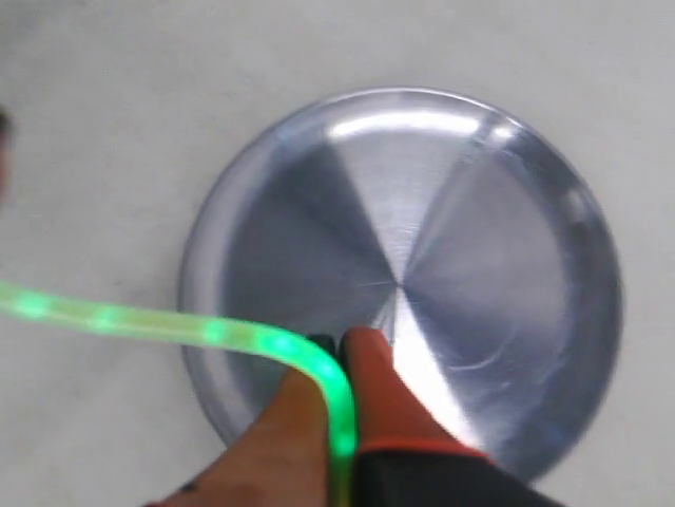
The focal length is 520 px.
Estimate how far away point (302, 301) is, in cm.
30.5
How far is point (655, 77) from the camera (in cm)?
37.4
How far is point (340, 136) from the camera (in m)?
0.328
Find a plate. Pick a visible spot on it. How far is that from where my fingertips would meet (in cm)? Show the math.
Where the fingertips would meet: pixel (342, 378), depth ≈ 12.0 cm
Plate: pixel (413, 213), depth ≈ 32.4 cm
Ahead = object depth − fingertip depth = 32.4 − 12.0 = 20.4 cm
Right of the fingertips ≈ 4.7 cm
Down from the fingertips ≈ -4.5 cm
Total distance = √(ahead² + right² + down²) = √(20.4² + 4.7² + (-4.5)²) = 21.4 cm
